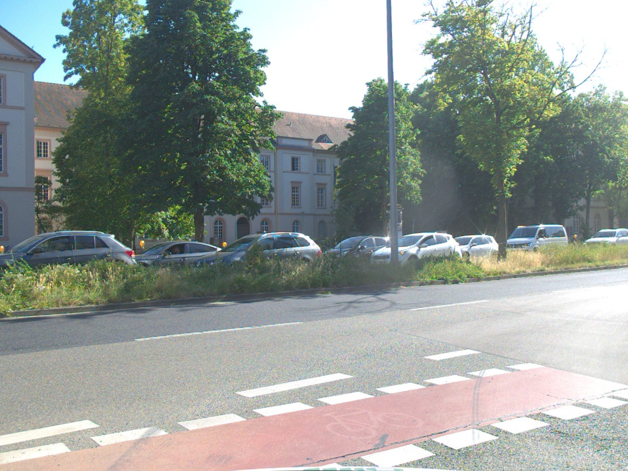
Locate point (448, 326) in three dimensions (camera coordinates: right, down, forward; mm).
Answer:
(2343, 1508, 10992)

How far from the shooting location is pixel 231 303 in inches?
569

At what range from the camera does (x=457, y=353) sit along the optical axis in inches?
335

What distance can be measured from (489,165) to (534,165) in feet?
101

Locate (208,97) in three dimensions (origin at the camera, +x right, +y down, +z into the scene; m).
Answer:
(-6.05, -7.57, 36.39)

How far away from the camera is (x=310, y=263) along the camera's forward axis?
18764 mm

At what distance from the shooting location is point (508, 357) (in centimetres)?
835

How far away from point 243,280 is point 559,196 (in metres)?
50.0

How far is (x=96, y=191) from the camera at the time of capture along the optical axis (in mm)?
41219

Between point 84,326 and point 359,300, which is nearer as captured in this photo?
point 84,326

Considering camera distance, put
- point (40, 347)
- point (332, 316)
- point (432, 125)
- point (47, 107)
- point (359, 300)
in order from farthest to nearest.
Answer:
point (47, 107) → point (432, 125) → point (359, 300) → point (332, 316) → point (40, 347)

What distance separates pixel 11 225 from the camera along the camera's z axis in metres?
39.8

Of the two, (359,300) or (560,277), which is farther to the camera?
(560,277)

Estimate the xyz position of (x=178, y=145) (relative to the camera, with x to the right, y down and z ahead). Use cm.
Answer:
(-755, -480, 3540)

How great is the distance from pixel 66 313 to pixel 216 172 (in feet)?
79.1

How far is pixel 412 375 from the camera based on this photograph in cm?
722

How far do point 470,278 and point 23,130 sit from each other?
3157 centimetres

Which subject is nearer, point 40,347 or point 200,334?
point 40,347

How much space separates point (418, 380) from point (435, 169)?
172 ft

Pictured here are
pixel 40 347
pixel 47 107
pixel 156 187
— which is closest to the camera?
pixel 40 347

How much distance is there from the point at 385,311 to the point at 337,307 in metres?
1.07

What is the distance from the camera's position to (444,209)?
191 ft

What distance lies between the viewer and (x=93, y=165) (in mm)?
43750
